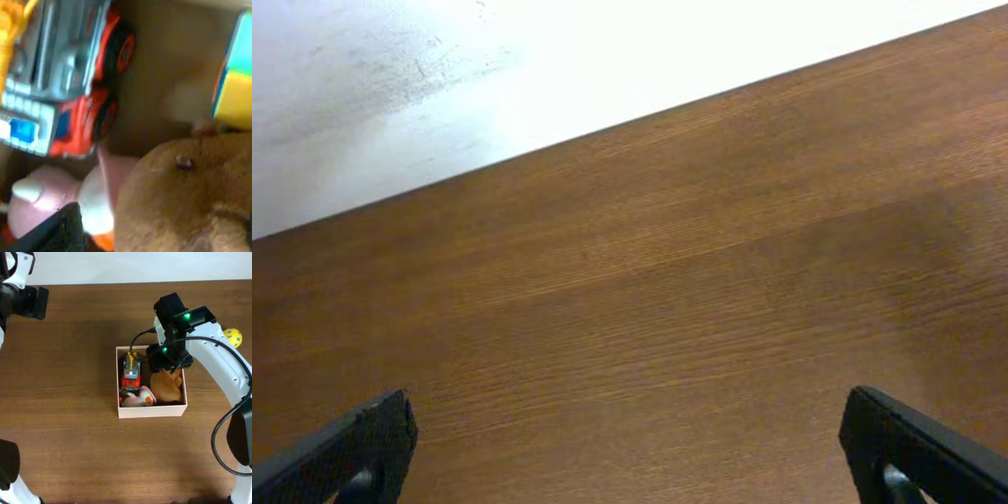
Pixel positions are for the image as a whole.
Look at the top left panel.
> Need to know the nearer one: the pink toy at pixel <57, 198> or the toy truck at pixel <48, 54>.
The toy truck is nearer.
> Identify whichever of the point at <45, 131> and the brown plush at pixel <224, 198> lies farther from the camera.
The point at <45, 131> is further away.
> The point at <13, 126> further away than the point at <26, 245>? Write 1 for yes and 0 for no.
1
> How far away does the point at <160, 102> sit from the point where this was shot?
About 18.6 cm.
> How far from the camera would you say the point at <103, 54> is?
Approximately 14.5 cm.
